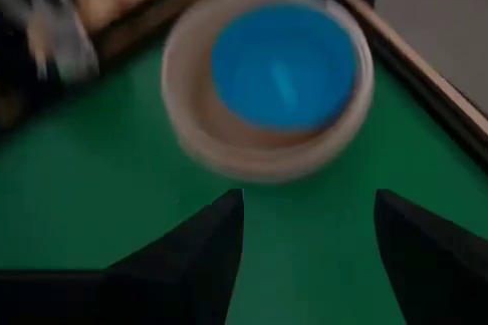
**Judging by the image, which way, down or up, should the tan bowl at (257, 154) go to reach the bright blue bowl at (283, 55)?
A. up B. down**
A

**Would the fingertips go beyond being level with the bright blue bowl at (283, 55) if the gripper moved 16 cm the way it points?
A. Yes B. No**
B

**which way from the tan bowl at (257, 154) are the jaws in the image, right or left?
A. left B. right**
B

